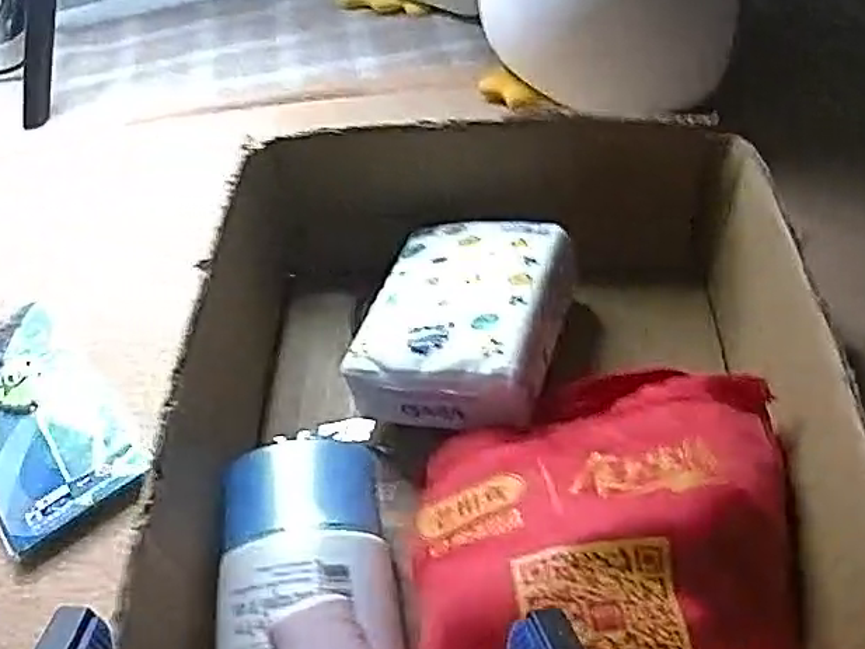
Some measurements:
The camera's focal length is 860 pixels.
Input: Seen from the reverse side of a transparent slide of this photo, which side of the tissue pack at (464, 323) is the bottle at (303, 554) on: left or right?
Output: right
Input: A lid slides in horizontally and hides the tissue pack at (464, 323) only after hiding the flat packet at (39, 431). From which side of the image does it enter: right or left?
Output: left
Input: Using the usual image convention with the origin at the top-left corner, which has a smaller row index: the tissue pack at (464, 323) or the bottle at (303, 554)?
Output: the tissue pack
